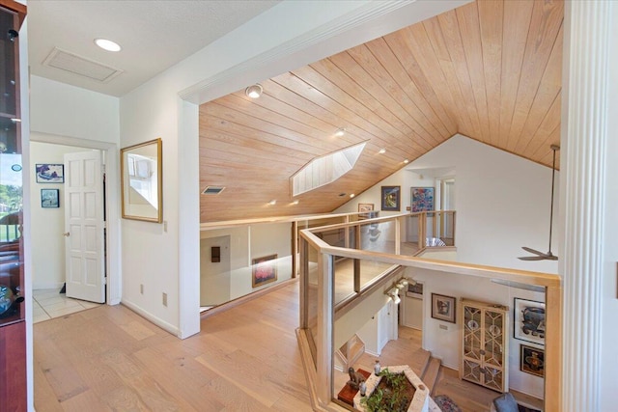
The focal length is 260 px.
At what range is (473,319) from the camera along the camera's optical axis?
1.26 meters

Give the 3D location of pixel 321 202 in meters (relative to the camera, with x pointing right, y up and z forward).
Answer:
(0.29, 0.09, 6.30)

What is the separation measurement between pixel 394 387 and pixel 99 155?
12.3ft

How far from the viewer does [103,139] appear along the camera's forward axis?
2.98 m

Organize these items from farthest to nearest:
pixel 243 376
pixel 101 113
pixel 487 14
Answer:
pixel 101 113 > pixel 243 376 > pixel 487 14

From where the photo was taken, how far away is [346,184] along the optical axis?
240 inches

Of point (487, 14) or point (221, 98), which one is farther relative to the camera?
point (221, 98)

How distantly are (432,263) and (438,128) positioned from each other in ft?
15.0

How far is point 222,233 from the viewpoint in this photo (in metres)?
5.10

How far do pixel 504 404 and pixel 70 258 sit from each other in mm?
4600

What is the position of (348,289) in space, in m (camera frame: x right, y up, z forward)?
(0.30, -0.64, 1.99)

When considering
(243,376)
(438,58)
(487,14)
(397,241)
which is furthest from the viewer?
(397,241)

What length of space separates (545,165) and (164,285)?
6.58 meters

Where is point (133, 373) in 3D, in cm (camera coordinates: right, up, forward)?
(-128, -122, 191)

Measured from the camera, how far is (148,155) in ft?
8.79

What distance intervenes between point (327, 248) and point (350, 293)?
542mm

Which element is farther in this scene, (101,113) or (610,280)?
(101,113)

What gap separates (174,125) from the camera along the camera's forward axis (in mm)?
2381

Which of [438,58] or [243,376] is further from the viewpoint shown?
[438,58]

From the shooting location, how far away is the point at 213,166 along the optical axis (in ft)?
10.5

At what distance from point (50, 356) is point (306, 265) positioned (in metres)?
2.18

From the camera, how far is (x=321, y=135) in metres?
3.59

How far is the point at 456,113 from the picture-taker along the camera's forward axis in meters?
4.27
